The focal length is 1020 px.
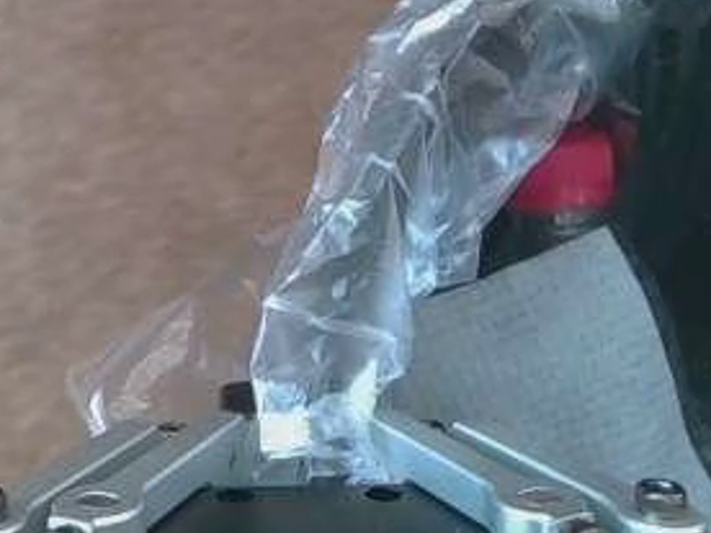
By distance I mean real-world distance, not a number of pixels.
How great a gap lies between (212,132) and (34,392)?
16.8cm

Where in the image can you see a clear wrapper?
(439,155)

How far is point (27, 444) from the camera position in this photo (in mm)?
461

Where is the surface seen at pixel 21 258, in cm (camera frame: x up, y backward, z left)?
(0.3, -49.1, 16.5)

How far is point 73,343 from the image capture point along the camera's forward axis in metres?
0.48

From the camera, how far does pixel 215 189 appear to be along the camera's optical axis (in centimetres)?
53.2

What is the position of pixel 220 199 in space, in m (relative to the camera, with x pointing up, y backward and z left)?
(0.035, -0.530, 0.071)

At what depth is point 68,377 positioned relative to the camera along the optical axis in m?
0.47

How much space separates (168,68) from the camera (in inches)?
21.71

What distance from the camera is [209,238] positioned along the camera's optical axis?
0.52 m

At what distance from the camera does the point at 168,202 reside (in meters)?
0.52

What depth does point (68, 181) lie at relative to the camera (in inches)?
20.15
